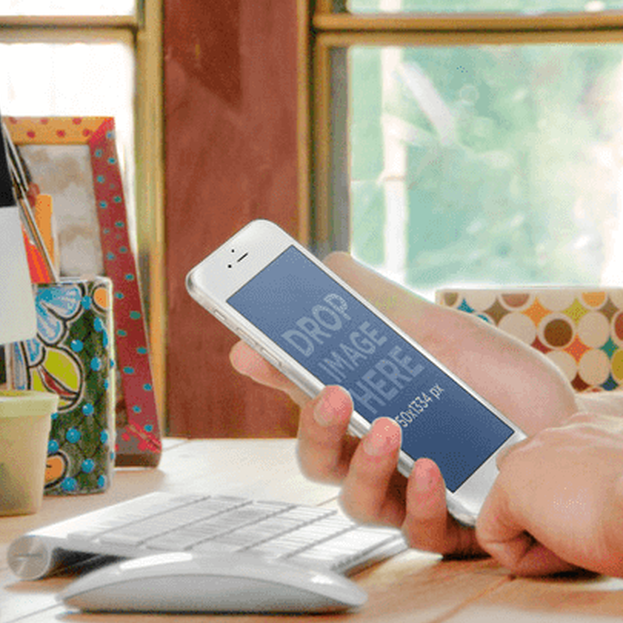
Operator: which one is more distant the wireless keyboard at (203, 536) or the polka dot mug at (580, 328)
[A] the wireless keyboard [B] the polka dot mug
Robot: [B] the polka dot mug
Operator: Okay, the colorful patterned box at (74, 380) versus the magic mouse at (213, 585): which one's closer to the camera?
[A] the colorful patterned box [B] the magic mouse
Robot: [B] the magic mouse
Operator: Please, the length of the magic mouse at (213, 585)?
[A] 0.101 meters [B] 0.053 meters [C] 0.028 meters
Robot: [A] 0.101 meters
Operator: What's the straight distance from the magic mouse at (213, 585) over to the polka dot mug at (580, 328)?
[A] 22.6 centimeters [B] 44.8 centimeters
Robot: [B] 44.8 centimeters
